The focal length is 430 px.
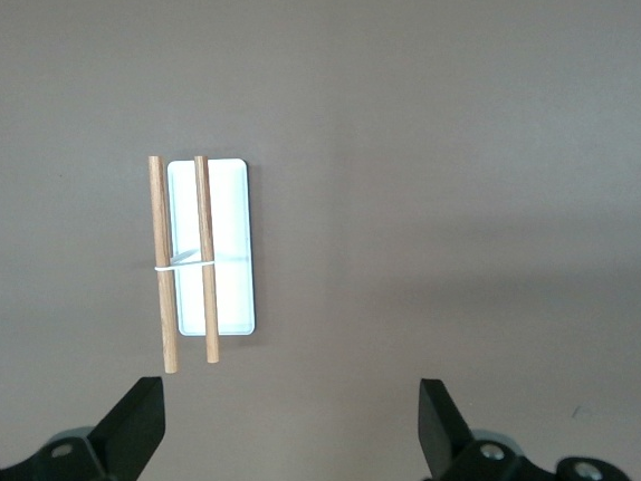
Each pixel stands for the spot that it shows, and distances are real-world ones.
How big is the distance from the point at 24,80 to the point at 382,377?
0.634 meters

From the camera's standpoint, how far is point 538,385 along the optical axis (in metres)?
0.595

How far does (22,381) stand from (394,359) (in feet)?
1.771

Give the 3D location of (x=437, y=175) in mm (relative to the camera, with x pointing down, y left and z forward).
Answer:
(-85, -153, 569)

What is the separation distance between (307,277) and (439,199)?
0.670 ft

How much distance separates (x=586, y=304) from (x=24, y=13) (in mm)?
843

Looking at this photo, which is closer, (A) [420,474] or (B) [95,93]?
(B) [95,93]

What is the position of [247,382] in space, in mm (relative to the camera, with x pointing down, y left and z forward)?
(201, 104, 611)

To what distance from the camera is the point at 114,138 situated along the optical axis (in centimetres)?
58.0

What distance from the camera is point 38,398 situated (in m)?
0.626

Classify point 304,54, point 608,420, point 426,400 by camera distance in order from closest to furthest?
point 426,400 → point 304,54 → point 608,420

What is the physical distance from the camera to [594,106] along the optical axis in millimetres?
550

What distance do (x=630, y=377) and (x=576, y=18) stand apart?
48.0 centimetres

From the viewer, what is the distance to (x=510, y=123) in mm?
557

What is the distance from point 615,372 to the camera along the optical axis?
1.931 ft

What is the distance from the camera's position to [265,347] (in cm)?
60.4

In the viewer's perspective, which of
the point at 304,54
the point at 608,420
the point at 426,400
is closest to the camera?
the point at 426,400

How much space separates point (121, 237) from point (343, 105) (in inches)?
13.83

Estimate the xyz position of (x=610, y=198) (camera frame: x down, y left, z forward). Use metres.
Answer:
(-0.055, -0.378, 0.562)

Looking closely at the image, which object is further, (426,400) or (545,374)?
(545,374)

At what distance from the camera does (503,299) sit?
0.584m

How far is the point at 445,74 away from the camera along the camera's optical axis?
1.816 feet

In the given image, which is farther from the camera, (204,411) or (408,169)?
(204,411)
